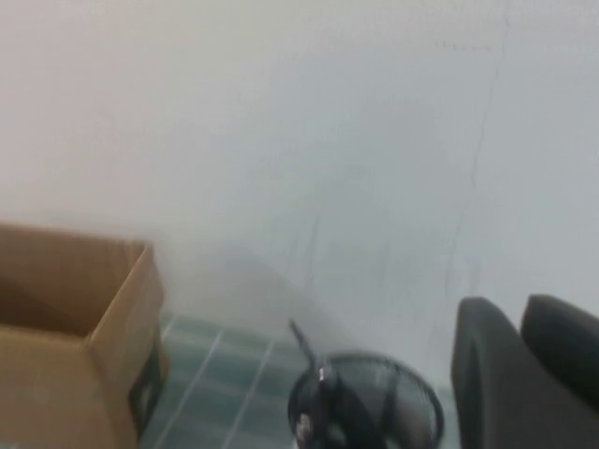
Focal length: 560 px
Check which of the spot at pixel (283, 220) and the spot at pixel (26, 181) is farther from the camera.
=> the spot at pixel (26, 181)
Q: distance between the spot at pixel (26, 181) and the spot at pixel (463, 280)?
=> approximately 42.1 cm
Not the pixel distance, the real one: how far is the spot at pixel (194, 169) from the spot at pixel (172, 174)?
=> approximately 2.3 cm
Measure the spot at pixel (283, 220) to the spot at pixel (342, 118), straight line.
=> approximately 10.6 cm
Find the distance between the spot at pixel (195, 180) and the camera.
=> approximately 48.6 cm
